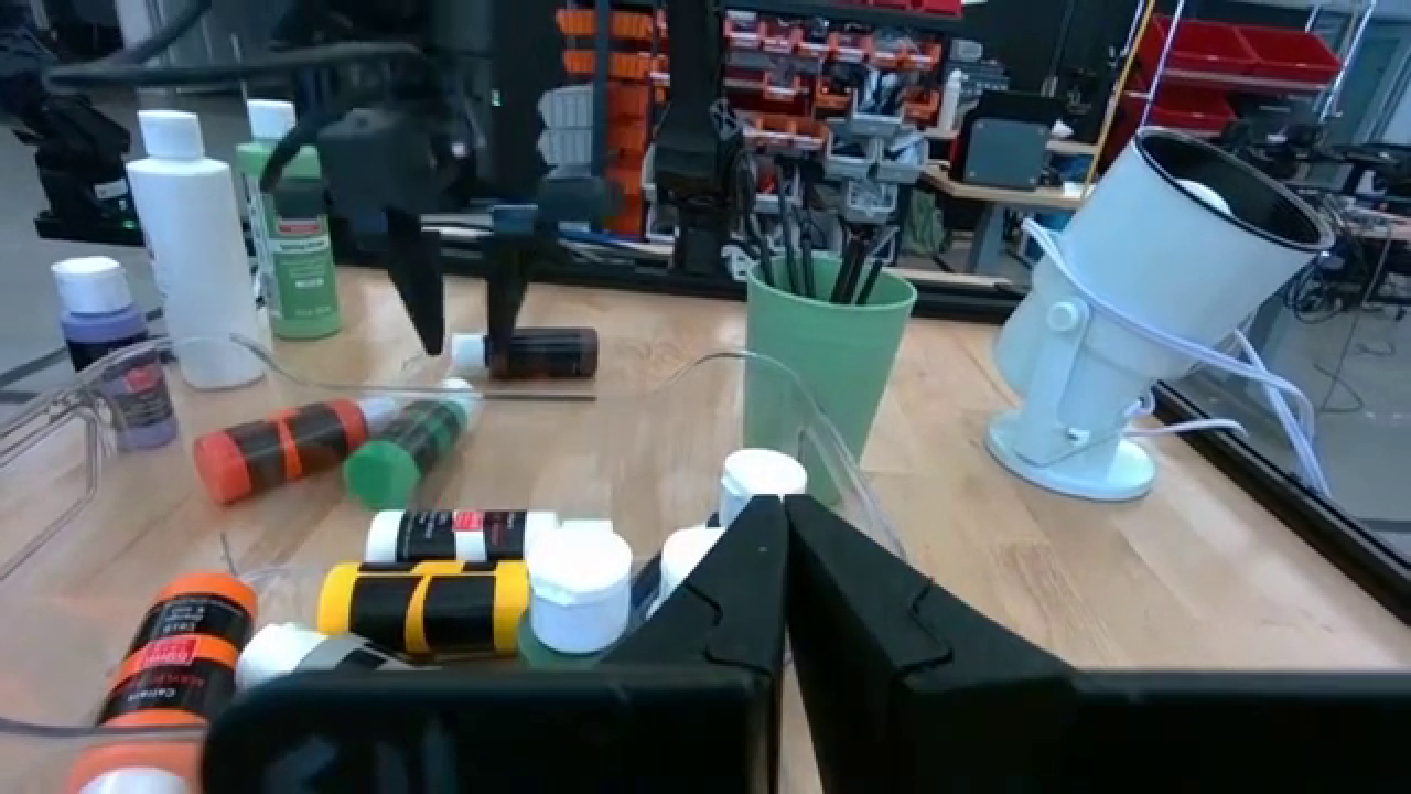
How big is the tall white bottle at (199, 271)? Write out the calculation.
True size ≈ 16.2 cm
Endpoints: (167, 110), (222, 387)
Apparent size = √((222 − 167)² + (387 − 110)²) = 282 px
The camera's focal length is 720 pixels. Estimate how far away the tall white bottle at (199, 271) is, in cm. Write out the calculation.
Distance = focal length × true size ÷ apparent size = 720 × 16.2 ÷ 282 = 41.4 cm
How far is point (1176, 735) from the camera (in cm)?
3.5
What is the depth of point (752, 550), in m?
0.085
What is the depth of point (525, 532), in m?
0.296
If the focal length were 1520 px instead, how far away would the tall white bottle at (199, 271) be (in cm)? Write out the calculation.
Distance = focal length × true size ÷ apparent size = 1520 × 16.2 ÷ 282 = 87.3 cm
